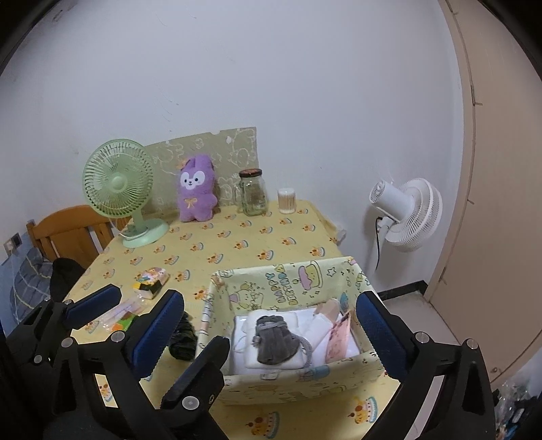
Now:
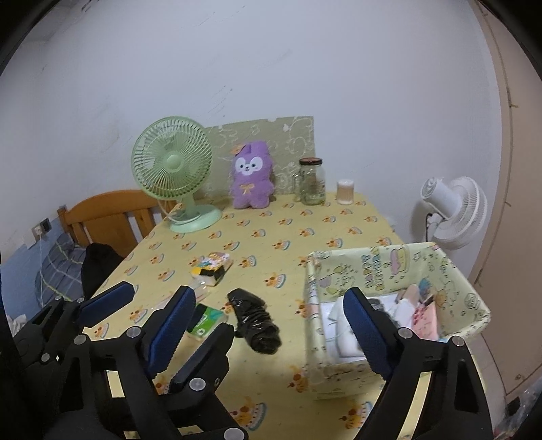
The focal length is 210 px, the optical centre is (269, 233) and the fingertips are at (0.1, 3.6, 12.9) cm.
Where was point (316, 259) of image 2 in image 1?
[220, 277]
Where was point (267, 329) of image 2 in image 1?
[183, 340]
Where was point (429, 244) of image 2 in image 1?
[345, 259]
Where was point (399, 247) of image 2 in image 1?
[307, 263]
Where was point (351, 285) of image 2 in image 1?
[262, 301]
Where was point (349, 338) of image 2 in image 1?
[253, 350]
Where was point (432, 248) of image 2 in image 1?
[349, 263]
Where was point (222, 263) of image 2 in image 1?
[158, 278]
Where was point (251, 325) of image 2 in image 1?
[172, 335]
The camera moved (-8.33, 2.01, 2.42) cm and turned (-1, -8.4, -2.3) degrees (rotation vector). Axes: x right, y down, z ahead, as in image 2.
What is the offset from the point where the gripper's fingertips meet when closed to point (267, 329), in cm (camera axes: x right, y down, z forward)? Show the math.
In image 1: (183, 340)
Lens distortion: too large to triangulate
Depth by eye ≈ 23.6 cm
Right of the camera ≈ -0.3 cm
Down from the camera ≈ 11.8 cm
From the fingertips = (right, down, depth) − fingertips = (-0.3, 11.8, 23.6) − (0.1, 3.6, 12.9) = (-0.4, 8.2, 10.7) cm
If I closed now, would that point be between the fingertips? no
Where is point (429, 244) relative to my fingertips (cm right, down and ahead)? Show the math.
In image 1: (345, 259)
Lens distortion: too large to triangulate
Depth by eye ≈ 23.2 cm
Right of the camera ≈ 22.5 cm
Down from the camera ≈ 1.6 cm
From the fingertips = (right, down, depth) − fingertips = (22.5, 1.6, 23.2) − (0.1, 3.6, 12.9) = (22.4, -2.0, 10.3) cm
If I closed now, would that point be between the fingertips? no
